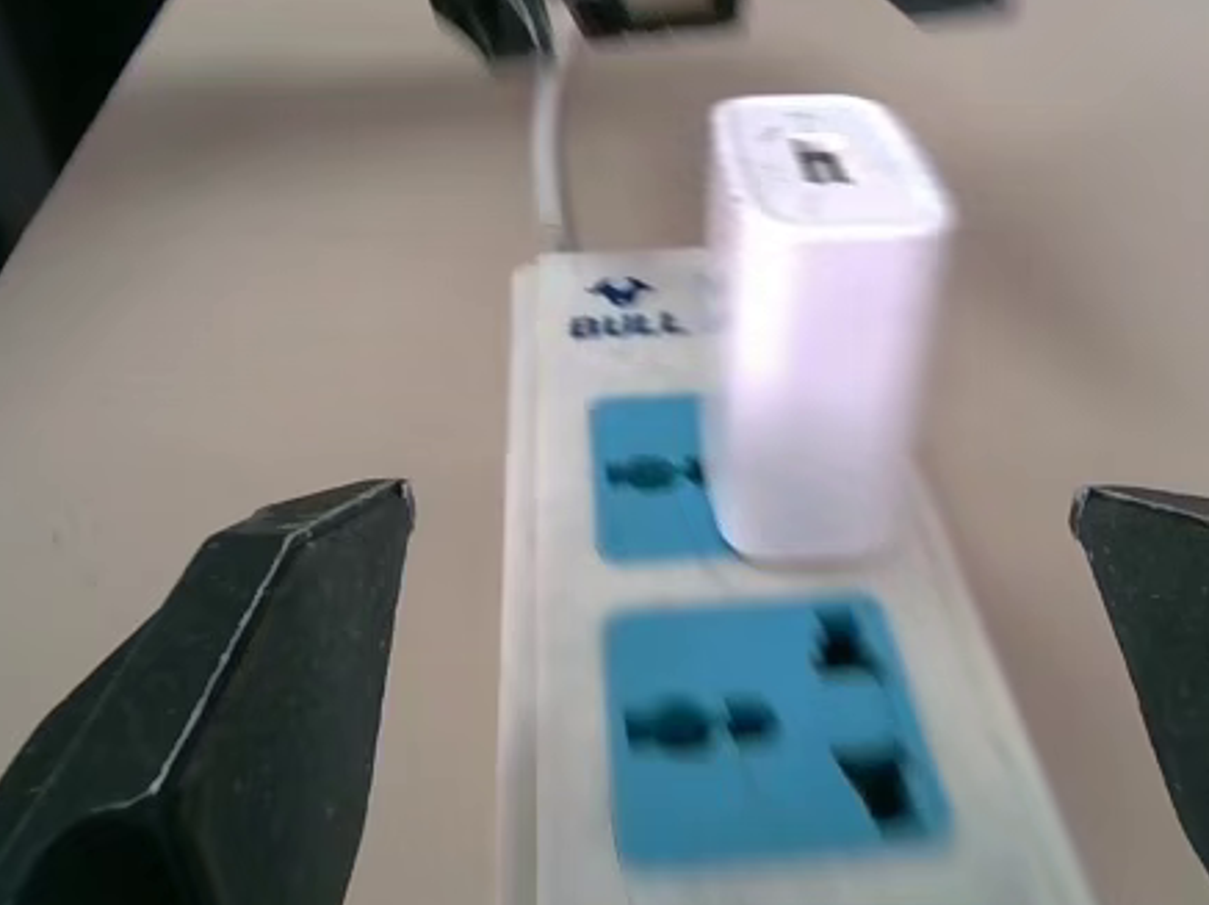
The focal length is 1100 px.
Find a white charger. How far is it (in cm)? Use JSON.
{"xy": [828, 203], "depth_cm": 13.3}
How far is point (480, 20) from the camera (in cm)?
19.2
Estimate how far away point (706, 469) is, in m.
0.163
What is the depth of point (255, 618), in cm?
6.8
